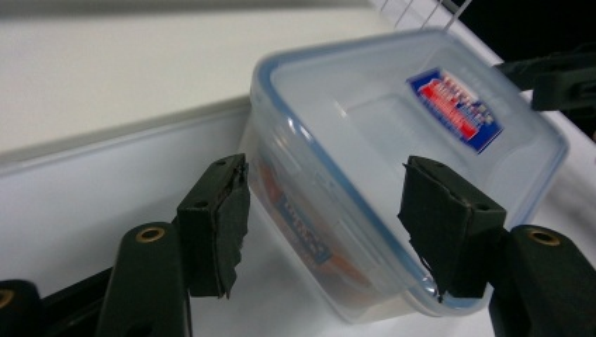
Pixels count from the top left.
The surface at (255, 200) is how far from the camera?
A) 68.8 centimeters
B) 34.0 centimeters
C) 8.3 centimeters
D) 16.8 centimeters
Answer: D
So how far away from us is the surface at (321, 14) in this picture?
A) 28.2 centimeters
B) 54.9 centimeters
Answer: A
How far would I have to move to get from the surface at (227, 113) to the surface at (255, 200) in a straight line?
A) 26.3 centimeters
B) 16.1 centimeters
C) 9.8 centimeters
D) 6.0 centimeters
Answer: D
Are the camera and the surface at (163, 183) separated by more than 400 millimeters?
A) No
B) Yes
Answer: A
